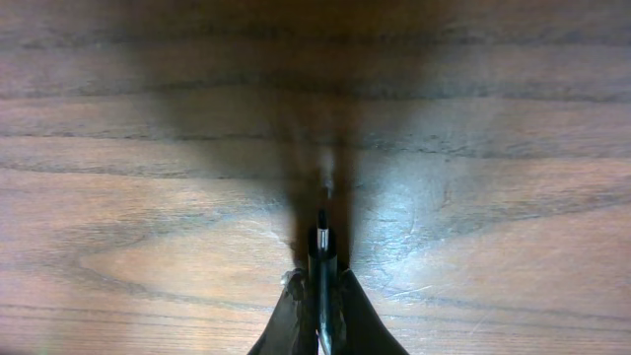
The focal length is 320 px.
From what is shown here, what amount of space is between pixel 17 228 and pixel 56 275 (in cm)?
2.8

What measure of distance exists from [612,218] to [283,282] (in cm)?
8.7

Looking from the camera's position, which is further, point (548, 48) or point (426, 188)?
point (426, 188)

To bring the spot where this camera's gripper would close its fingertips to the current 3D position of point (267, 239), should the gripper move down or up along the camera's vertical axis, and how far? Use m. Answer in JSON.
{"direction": "up", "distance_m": 0.018}

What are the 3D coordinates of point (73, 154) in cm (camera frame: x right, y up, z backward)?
(-5.0, 0.5, -6.6)

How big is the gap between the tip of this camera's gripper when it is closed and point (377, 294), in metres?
0.024

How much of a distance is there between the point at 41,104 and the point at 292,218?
54mm

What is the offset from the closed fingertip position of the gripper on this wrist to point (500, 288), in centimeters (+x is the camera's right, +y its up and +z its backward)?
(5.8, 0.0, -0.4)

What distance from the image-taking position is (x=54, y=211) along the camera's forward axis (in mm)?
81

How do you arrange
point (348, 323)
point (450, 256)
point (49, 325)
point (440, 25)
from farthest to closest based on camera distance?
point (49, 325) > point (450, 256) > point (348, 323) > point (440, 25)

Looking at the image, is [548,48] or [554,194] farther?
[554,194]

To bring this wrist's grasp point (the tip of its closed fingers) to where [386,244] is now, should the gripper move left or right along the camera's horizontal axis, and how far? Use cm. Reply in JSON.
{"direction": "right", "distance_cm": 2.0}

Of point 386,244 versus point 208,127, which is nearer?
point 208,127

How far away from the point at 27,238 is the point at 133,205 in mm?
42

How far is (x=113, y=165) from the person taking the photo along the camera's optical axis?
6.8 centimetres

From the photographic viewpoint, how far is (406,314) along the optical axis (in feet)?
0.382

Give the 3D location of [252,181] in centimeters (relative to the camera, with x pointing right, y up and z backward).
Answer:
(-1.3, -0.1, -6.9)

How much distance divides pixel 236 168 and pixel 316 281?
3.9cm

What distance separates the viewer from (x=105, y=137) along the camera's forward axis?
62mm

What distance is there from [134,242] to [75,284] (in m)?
0.045

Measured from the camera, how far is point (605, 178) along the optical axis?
6.3 cm

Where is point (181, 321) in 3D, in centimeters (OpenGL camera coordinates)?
(-5.5, -6.2, -13.4)

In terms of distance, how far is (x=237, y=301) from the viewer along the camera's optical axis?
0.115 meters

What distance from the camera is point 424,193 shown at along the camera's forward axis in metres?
0.069

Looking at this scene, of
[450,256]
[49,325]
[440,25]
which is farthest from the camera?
[49,325]

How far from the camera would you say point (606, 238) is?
77 mm

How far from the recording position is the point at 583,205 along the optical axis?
0.228ft
